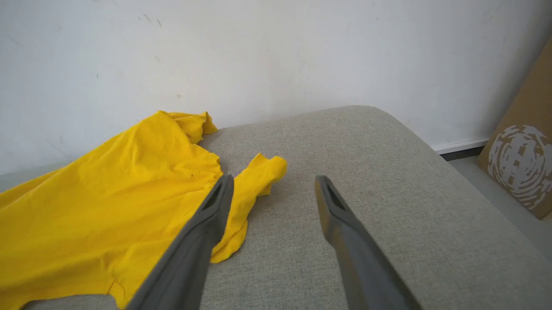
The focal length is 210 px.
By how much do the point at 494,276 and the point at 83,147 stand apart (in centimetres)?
82.7

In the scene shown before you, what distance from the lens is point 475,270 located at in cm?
18.3

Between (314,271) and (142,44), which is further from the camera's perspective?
(142,44)

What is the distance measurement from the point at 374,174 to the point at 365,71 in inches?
12.79

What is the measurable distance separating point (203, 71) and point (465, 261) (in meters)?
0.521

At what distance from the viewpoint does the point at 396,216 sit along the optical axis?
23.1cm

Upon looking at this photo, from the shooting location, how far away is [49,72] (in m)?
0.442

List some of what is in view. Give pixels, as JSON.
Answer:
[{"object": "brown cardboard sheet", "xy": [522, 168]}]

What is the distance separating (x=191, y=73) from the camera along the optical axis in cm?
47.2

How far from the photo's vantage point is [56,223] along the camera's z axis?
242 mm

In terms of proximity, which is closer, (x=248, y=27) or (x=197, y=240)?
(x=197, y=240)

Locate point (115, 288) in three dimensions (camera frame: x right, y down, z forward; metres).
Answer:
(-0.150, 0.129, 0.196)

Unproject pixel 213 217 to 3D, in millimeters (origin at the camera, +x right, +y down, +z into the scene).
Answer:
(-23, 25, 82)

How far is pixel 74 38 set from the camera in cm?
40.8

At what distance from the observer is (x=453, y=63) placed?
0.505 metres

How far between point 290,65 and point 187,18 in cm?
22.5

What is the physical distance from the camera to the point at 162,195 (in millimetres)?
272

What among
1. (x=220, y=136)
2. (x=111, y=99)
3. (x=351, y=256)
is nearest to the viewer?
(x=351, y=256)
